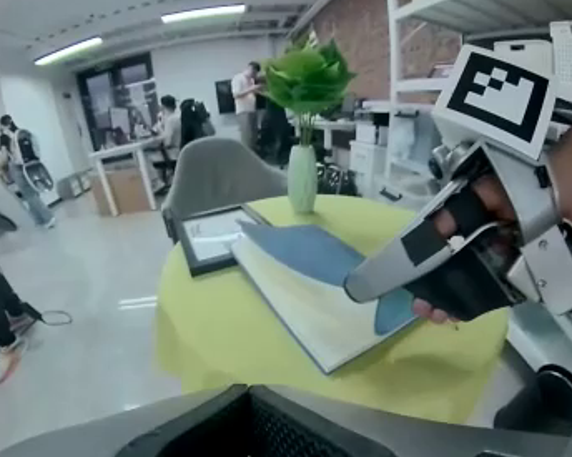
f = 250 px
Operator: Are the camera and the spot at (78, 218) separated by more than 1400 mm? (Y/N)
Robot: Y
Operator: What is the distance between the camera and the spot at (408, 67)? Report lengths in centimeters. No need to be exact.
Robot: Maybe 216 cm.
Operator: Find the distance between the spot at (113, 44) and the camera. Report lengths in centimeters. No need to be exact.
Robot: Looks like 376 cm.
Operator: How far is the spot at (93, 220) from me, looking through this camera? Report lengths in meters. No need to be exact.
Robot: Depth: 2.60 m.
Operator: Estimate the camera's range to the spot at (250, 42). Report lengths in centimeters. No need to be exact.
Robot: The spot at (250, 42) sits about 477 cm away.
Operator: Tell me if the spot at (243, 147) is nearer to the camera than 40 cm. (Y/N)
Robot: N
